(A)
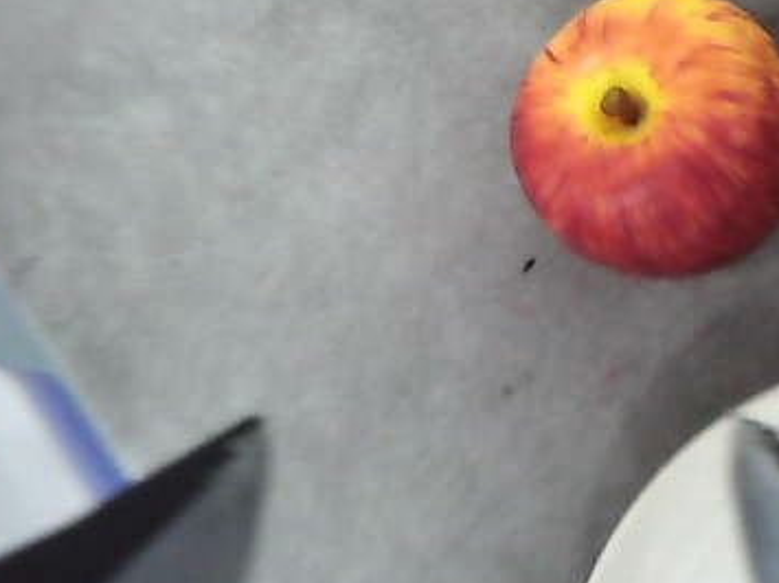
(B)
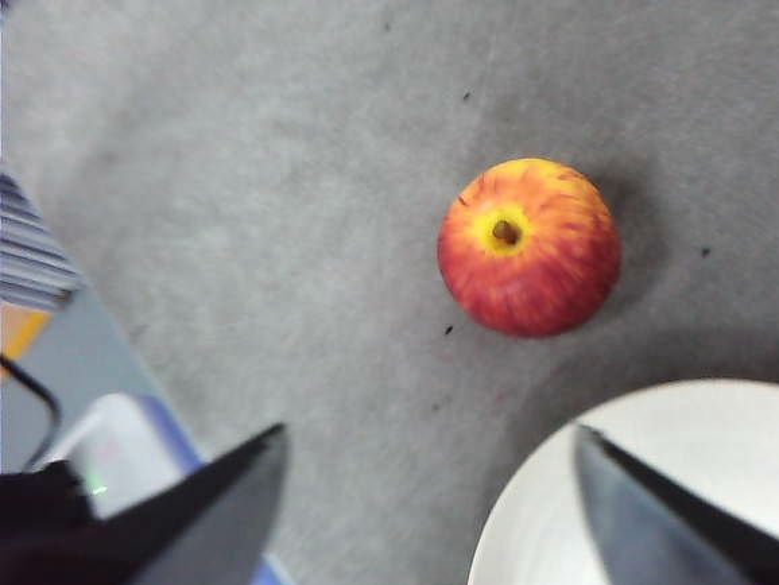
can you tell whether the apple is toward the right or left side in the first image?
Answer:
right
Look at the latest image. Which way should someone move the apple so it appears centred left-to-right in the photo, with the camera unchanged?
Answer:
left
